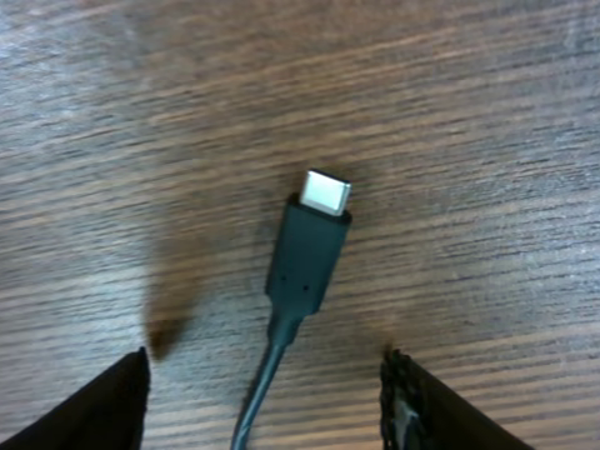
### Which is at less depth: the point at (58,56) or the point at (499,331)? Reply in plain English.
Checking the point at (58,56) against the point at (499,331), the one with less depth is the point at (58,56).

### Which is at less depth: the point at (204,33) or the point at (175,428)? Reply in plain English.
Checking the point at (204,33) against the point at (175,428), the one with less depth is the point at (204,33).

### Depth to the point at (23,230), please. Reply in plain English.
Along the camera's viewing axis, the point at (23,230) is 8.0 cm out.

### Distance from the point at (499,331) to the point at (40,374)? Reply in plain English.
As the crow flies, the point at (40,374) to the point at (499,331) is 11.3 cm.

